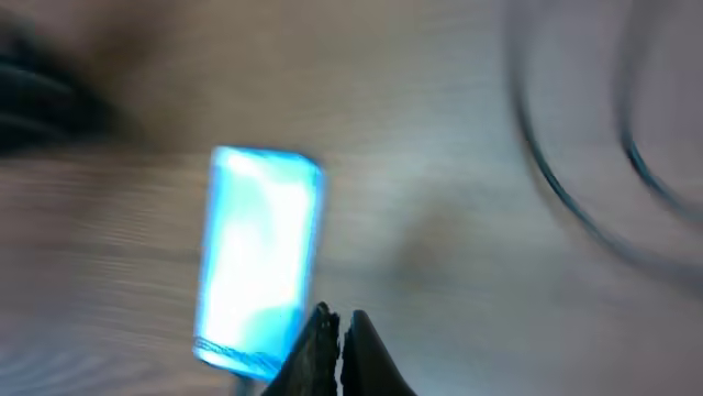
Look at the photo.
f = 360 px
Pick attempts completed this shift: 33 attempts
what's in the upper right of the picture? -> thin dark curved lines, like a cable
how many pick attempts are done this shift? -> 33 attempts
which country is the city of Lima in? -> Peru
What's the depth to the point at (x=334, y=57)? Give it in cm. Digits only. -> 24.2
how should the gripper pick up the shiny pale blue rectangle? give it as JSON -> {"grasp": "across the narrow sides", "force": "gentle", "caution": "surface looks glossy and may slip"}
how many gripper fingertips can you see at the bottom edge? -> Two gripper fingertips are visible.
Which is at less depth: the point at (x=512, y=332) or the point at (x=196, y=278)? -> point at (x=512, y=332)
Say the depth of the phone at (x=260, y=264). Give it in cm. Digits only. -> 24.2
